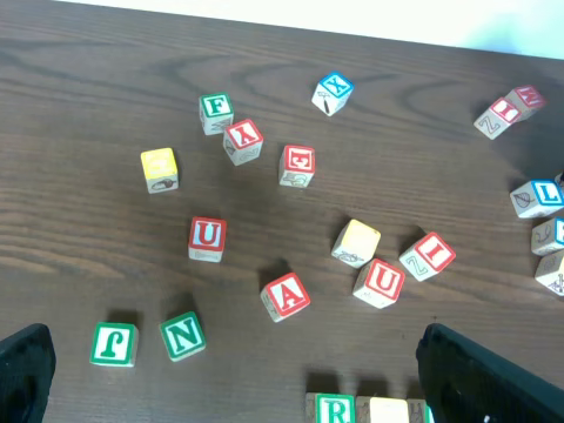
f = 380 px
Question: Moving the block @ <360, 236> only sideways to close the gap with the baseball-face cube @ <244, 140>, does it go right or left?
Answer: left

Question: If a sheet slid horizontally across the camera's lens and covered the baseball-face cube @ <244, 140> before the block @ <360, 236>, which side did it come in from, left or right?
Answer: left

